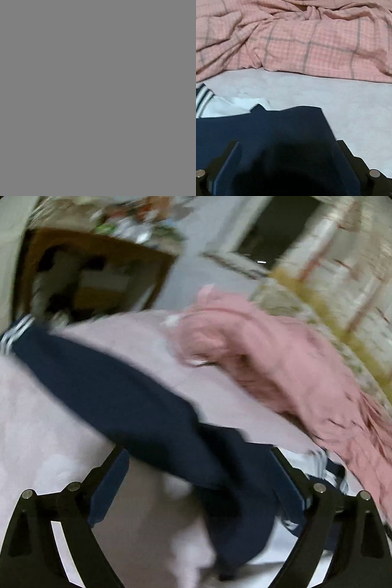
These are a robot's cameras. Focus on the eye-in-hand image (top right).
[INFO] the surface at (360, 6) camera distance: 41.3 cm
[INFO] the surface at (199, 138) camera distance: 19.1 cm
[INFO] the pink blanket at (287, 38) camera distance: 36.0 cm
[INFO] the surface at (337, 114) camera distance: 26.3 cm
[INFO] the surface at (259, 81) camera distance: 34.7 cm
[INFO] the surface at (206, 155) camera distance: 17.4 cm
